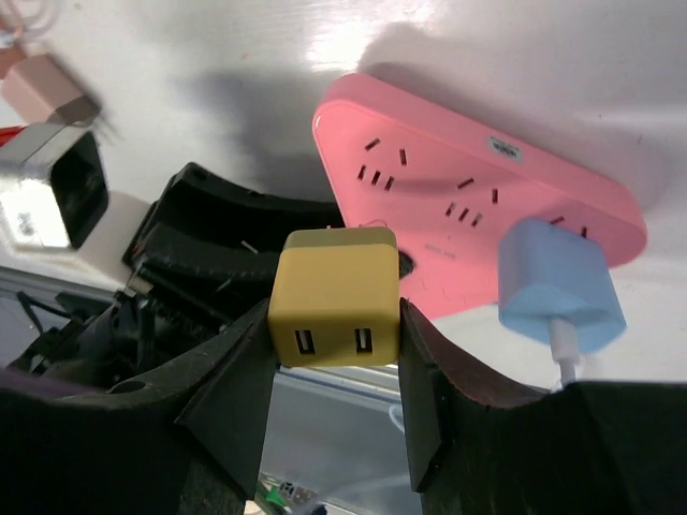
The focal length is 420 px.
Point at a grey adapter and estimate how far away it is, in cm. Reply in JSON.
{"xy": [54, 199], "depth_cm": 16.1}
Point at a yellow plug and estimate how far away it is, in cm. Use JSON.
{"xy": [334, 288], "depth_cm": 13.0}
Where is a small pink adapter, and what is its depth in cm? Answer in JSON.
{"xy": [47, 91], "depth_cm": 25.9}
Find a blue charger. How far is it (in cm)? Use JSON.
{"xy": [558, 284], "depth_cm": 15.4}
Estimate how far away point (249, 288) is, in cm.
19.9
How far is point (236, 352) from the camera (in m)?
0.10
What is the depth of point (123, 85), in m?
0.26
